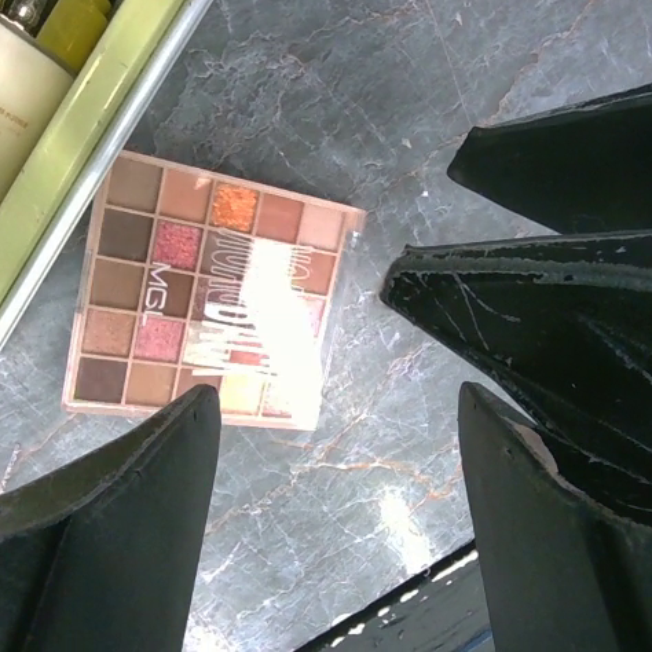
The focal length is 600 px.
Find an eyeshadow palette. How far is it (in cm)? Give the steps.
Location: (216, 246)
Endpoints: (83, 277), (324, 333)
Apparent size = √((324 − 83)² + (333 − 277)²) = 247 px
True size ≈ 10.4 cm
Distance = focal length × true size ÷ apparent size = 600 × 10.4 ÷ 247 = 25.3 cm
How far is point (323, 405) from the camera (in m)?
0.283
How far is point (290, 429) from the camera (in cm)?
28.0
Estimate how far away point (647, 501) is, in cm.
7.7
